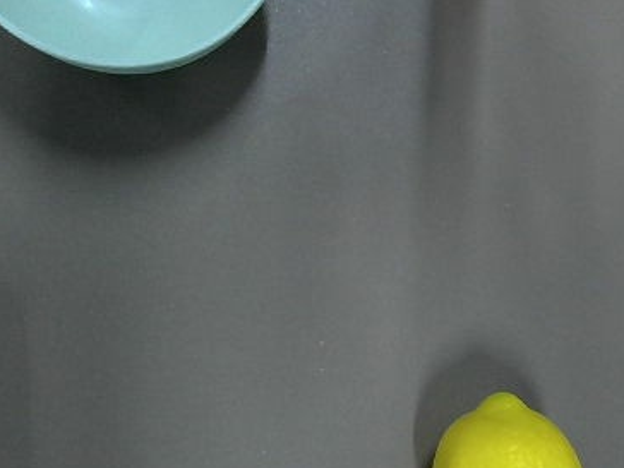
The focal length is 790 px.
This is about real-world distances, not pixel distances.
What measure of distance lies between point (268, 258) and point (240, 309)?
26 millimetres

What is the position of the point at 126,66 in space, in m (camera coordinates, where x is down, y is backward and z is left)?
(-0.064, -0.306, 0.071)

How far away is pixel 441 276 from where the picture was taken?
1.215 feet

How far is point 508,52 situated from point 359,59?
7.5 cm

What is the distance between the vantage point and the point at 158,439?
0.348 metres

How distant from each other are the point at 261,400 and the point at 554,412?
0.454 feet

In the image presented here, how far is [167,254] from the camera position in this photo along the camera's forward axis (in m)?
0.357

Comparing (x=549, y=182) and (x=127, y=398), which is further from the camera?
(x=549, y=182)

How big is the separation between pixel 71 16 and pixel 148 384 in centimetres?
16.5

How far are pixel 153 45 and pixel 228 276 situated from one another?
10.7 cm

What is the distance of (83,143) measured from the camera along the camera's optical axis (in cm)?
35.8

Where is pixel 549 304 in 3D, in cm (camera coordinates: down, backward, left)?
(3.4, -37.5, -11.4)

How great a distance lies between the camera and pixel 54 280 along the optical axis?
0.350 m

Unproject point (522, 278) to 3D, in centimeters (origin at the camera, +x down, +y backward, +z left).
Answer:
(2.1, -37.5, -10.0)

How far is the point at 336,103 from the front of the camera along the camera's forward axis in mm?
373

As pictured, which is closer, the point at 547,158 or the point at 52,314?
the point at 52,314

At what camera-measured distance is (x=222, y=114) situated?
1.203 ft

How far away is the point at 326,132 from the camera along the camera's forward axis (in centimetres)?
37.1

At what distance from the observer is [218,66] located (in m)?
0.369

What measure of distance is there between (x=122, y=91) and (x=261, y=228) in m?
0.088

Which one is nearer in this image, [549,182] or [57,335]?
[57,335]
